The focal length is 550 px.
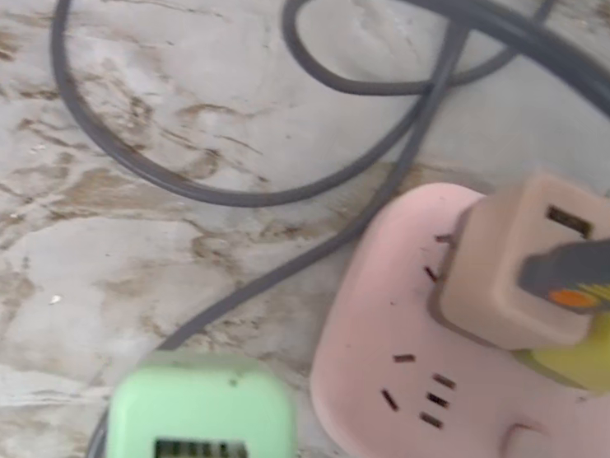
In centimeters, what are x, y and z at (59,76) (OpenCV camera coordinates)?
(-10.2, -5.9, 21.1)

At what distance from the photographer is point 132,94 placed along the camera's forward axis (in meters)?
0.223

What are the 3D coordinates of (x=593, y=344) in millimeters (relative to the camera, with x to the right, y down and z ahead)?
(72, 28, 165)

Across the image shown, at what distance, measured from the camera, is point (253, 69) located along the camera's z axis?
23.7 cm

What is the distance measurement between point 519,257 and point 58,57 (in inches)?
7.16

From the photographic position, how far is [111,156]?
20.9 cm

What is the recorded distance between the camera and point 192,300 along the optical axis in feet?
0.697

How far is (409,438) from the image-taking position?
189 mm

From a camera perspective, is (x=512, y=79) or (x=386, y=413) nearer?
(x=386, y=413)

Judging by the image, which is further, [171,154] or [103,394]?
[171,154]

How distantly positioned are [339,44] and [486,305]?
0.131 meters

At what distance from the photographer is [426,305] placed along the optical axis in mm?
199

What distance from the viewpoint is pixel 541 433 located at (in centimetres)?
19.7

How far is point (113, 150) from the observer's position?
0.687 feet

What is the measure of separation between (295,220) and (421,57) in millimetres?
90

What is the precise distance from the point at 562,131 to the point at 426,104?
60 mm

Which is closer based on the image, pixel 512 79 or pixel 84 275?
pixel 84 275
